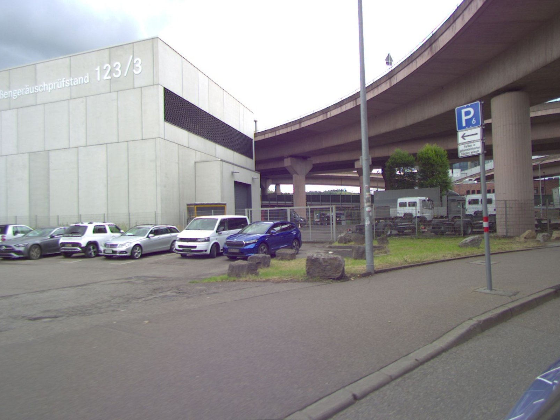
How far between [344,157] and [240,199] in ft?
119

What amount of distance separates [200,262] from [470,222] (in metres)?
18.1

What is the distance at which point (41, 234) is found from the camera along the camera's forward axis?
17564 mm

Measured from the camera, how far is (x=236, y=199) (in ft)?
125

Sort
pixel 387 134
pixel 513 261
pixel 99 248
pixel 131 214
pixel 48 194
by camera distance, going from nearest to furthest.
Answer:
pixel 513 261, pixel 99 248, pixel 131 214, pixel 48 194, pixel 387 134

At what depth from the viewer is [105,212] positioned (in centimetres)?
2989

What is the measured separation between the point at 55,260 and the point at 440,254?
592 inches

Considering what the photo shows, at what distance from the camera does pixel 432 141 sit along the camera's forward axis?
59542 millimetres

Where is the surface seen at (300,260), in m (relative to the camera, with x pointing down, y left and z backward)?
(1.92, -0.79, -13.75)

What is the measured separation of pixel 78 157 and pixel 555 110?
187ft

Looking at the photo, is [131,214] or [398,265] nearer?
[398,265]

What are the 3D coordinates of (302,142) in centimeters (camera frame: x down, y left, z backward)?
(-943, -330, -5095)

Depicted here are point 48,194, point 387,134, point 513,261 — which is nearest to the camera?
point 513,261

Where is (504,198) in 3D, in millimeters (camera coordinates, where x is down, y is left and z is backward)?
(-697, -13796, -21803)

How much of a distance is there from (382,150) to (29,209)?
180ft

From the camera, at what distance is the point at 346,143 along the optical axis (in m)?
44.2

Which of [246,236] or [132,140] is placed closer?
[246,236]

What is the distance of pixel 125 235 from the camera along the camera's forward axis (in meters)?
16.0

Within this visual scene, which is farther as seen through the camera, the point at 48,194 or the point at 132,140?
the point at 48,194

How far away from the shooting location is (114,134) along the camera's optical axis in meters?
29.7

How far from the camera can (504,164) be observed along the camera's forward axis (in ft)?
71.2

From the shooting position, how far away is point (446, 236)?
2113 cm

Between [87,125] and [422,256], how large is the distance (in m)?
30.9
